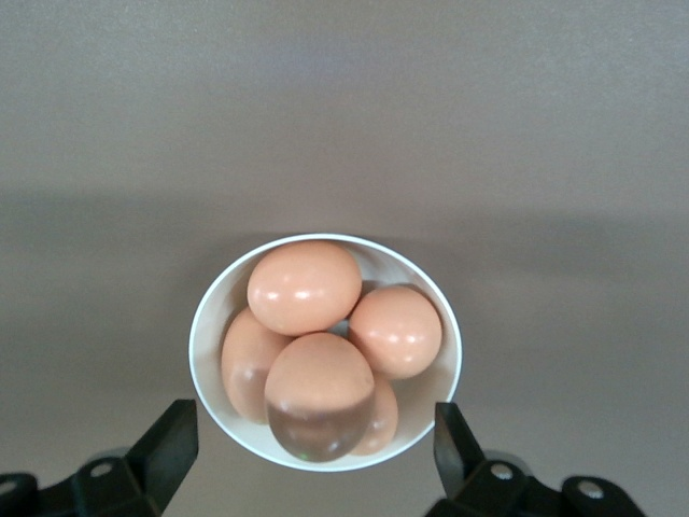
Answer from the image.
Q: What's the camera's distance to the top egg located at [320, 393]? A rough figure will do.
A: 15 centimeters
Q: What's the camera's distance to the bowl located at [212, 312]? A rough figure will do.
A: 19 centimeters
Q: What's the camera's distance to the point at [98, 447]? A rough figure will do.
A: 25 centimeters
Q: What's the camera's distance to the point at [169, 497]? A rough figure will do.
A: 13 centimeters
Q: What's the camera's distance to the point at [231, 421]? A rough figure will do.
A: 19 centimeters
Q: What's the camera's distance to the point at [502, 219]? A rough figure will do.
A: 21 centimeters
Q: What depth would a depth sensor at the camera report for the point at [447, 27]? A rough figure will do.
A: 18 centimeters
